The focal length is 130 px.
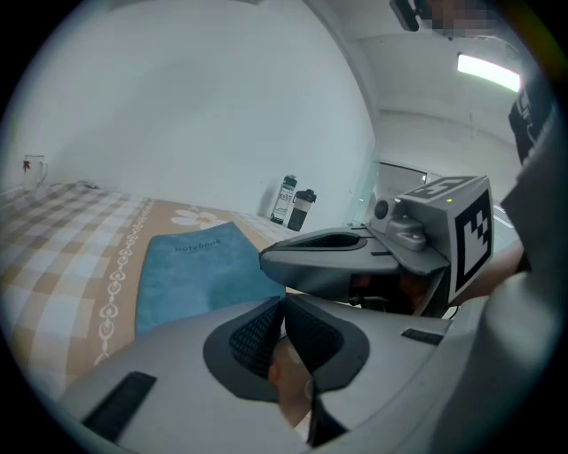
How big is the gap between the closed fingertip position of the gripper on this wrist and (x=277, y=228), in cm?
47.5

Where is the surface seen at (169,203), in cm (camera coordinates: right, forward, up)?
(-40.4, 37.7, 7.7)

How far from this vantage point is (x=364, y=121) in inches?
50.28

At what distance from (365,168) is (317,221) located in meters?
1.350

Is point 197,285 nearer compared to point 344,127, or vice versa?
point 197,285

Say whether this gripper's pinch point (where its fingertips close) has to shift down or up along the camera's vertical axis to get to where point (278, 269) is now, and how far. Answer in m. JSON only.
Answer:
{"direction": "up", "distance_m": 0.020}

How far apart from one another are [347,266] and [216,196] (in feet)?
1.921

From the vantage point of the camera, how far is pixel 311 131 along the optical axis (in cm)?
76.4

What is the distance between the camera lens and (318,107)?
721mm

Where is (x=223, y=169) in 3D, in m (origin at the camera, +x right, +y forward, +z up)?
(-0.261, 0.511, 0.236)

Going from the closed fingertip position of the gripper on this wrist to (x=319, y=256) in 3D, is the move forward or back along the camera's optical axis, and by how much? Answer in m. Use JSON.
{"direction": "back", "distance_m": 0.019}

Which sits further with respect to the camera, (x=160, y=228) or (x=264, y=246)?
(x=264, y=246)

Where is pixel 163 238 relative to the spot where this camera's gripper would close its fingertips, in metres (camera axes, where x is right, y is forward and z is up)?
(-0.209, 0.067, 0.032)

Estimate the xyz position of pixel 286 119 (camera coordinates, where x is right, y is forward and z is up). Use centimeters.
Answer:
(0.7, 61.0, 57.5)

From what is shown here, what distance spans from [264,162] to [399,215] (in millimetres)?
652

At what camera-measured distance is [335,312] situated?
0.068 metres

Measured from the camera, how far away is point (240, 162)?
21.65 inches

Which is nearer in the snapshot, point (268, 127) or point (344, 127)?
point (268, 127)

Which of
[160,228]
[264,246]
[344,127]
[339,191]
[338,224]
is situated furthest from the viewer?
[338,224]

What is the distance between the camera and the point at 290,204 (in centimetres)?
69.3

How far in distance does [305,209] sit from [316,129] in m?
0.614

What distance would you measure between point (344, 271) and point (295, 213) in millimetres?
581

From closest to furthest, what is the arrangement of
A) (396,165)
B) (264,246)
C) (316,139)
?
(264,246) < (316,139) < (396,165)

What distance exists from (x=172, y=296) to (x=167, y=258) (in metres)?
0.068

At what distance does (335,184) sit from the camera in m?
1.235

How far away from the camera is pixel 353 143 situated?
1.247 metres

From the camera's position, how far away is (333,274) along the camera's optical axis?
3.08 inches
